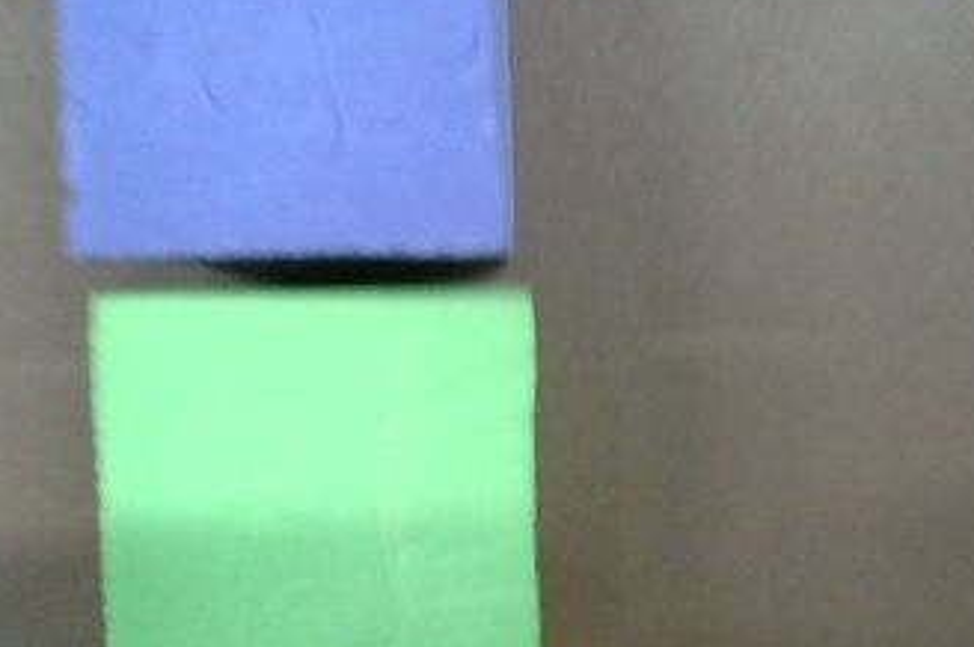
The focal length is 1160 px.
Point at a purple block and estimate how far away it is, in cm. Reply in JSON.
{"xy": [283, 31], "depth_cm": 14.2}
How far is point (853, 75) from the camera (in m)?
0.204
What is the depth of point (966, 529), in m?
0.211
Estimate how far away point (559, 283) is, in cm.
20.7
